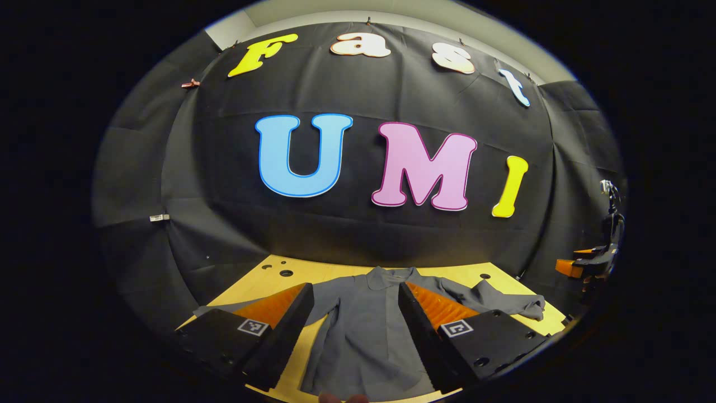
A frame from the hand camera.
the spot at [348, 106] camera range - 50.4 centimeters
the garment at [370, 329] distance to camera - 34.4 centimeters
closest between the spot at [287, 205] and the spot at [315, 333] - the spot at [315, 333]
sensor-to-spot at [403, 247] distance - 67.1 centimeters
depth of the spot at [310, 117] - 51.6 centimeters
distance camera to the spot at [323, 141] - 54.1 centimeters
distance from camera to the spot at [217, 284] - 57.8 centimeters
